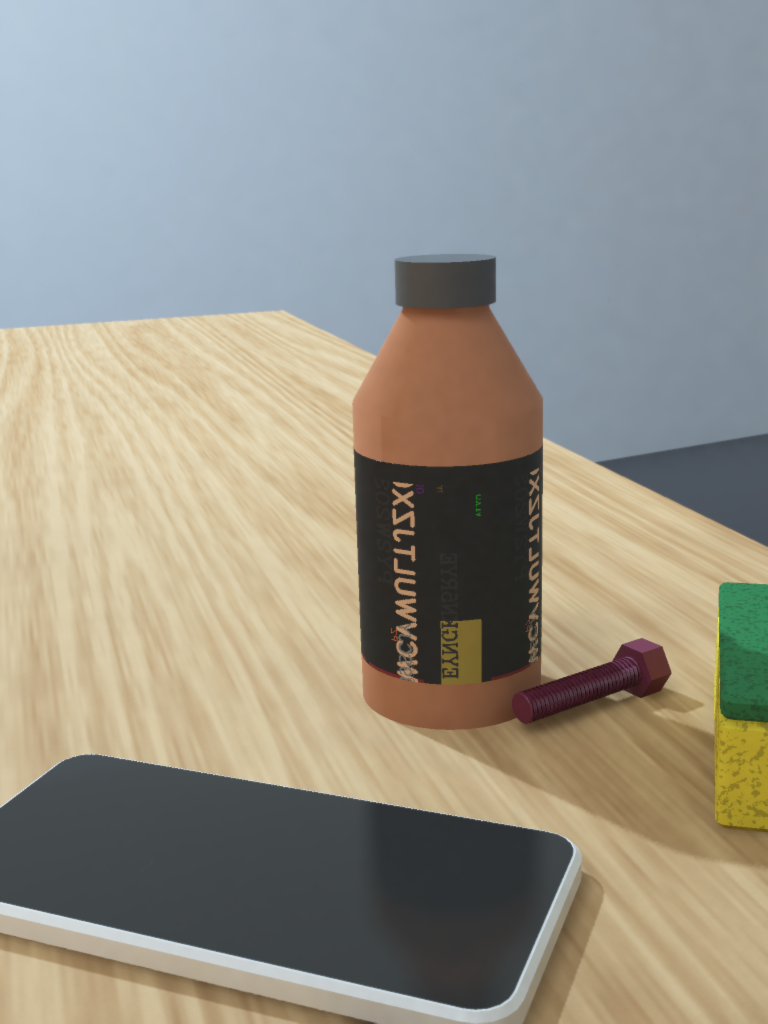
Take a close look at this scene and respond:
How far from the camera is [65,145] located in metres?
3.368

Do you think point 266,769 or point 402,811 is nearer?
point 402,811

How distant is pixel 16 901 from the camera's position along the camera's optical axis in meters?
0.279

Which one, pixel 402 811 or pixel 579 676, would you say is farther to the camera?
pixel 579 676

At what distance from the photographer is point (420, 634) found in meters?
0.367

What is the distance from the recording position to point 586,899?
0.287m

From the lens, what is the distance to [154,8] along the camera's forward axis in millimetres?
3390

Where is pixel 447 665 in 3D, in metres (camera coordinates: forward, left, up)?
(0.368, -0.019, -0.046)

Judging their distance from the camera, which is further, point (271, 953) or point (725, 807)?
point (725, 807)

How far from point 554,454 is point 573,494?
8.7 cm

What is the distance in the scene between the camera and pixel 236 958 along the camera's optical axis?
0.844 feet

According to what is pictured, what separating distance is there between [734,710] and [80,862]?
0.164 metres

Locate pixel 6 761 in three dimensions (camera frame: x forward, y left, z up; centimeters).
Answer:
(36.3, 11.2, -7.4)

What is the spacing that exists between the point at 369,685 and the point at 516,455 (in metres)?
0.089

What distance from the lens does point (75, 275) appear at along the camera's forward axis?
3.463 meters

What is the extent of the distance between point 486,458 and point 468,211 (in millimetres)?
3772

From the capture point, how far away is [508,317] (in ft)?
13.638
